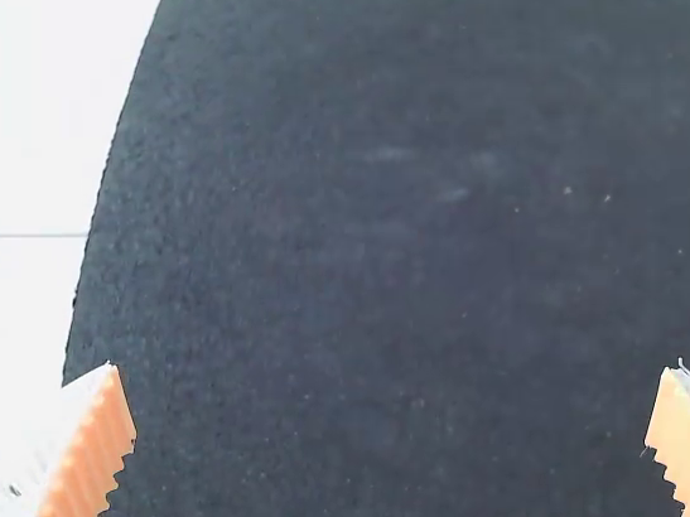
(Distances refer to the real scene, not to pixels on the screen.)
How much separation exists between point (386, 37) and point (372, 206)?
13.8 cm

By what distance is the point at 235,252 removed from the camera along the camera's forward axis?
390 mm

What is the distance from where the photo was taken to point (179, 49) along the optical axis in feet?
1.527

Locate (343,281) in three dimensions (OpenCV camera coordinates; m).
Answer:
(-0.001, 0.013, 0.380)

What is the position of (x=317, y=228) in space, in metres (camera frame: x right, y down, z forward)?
(-0.016, -0.017, 0.395)

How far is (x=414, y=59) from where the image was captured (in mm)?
450

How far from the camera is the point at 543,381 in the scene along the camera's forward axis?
13.82 inches

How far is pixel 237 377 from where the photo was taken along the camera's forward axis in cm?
35.8

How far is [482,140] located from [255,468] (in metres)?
0.236

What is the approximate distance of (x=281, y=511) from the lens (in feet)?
1.070

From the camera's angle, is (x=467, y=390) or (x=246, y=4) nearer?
(x=467, y=390)

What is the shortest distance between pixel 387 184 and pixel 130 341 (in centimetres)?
17.4

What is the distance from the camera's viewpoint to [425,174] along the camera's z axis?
409 millimetres

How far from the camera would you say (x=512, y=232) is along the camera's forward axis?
0.390 metres

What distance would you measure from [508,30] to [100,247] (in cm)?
31.3

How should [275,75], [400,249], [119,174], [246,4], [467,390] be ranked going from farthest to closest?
[246,4] → [275,75] → [119,174] → [400,249] → [467,390]

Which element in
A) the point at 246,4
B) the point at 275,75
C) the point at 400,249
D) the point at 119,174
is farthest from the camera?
the point at 246,4

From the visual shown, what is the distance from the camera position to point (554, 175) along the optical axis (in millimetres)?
407

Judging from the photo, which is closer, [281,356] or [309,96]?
[281,356]

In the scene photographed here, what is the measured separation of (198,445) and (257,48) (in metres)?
0.270

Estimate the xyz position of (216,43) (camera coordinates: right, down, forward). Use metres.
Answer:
(-0.093, -0.153, 0.466)

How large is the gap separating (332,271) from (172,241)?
0.097 m

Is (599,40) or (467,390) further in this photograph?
(599,40)
